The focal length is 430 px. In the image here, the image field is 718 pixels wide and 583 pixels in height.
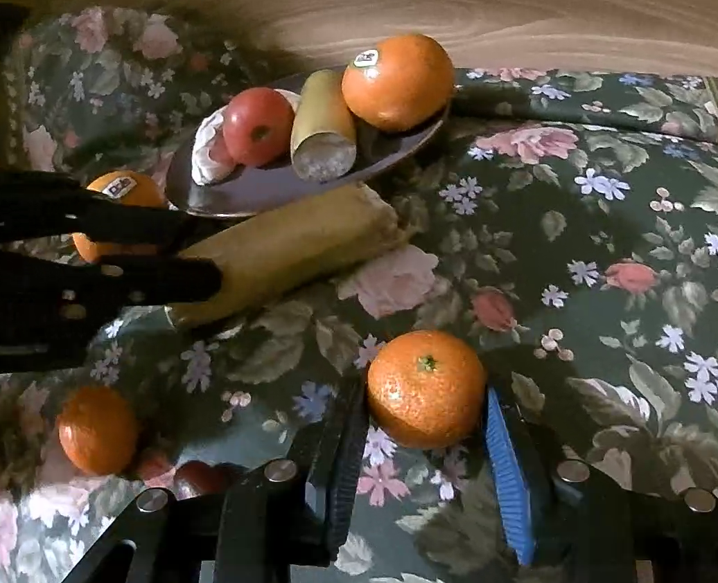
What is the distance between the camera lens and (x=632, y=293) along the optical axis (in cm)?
14.6

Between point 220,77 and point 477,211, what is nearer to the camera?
point 477,211

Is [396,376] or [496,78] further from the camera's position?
[496,78]

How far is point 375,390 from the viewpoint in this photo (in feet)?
0.356

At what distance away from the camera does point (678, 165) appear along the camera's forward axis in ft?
0.602

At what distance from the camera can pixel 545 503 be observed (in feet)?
0.204

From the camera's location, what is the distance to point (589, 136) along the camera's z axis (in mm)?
217

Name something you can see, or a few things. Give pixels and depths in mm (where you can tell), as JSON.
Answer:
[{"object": "dark plate", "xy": [391, 149]}, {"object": "small mandarin", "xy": [427, 389], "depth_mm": 104}, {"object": "floral cloth", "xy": [676, 271], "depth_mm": 146}, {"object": "red apple", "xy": [256, 127], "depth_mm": 238}]

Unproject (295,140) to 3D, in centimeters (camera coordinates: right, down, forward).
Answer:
(-3.5, -8.0, 21.8)

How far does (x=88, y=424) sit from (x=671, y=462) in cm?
20.2

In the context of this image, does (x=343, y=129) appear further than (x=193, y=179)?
No

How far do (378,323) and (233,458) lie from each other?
77 mm

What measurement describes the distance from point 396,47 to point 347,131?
0.054 m

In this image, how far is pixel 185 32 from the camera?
300 mm

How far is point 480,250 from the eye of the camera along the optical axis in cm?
18.0

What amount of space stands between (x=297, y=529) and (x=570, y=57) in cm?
35.0

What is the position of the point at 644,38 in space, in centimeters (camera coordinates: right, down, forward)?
(20.7, -19.5, 22.8)

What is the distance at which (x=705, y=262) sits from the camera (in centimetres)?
14.4
